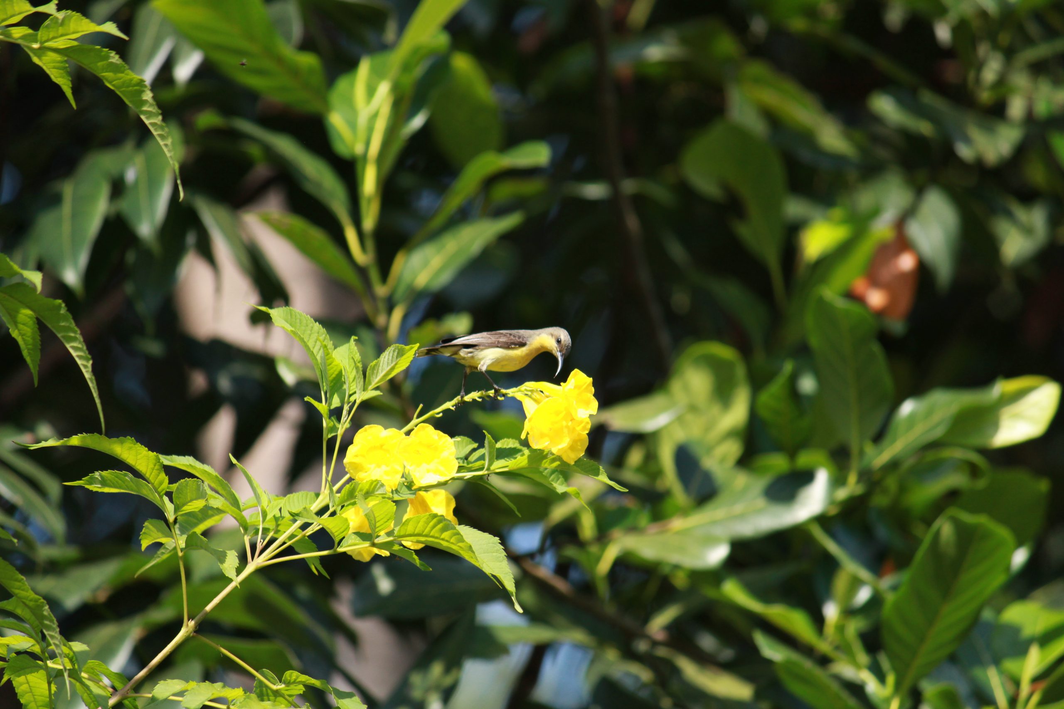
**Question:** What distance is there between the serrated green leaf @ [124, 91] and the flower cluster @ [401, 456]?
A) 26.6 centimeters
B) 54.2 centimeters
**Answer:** A) 26.6 centimeters

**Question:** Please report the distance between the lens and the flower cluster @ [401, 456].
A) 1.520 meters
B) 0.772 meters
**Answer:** B) 0.772 meters

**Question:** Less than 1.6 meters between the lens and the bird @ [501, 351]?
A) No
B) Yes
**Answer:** B) Yes

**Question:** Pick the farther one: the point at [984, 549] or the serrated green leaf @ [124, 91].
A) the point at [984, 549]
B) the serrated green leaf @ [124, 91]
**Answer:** A) the point at [984, 549]

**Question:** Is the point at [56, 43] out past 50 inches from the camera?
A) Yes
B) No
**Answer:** B) No

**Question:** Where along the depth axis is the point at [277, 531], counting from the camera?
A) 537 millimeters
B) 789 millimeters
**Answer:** B) 789 millimeters

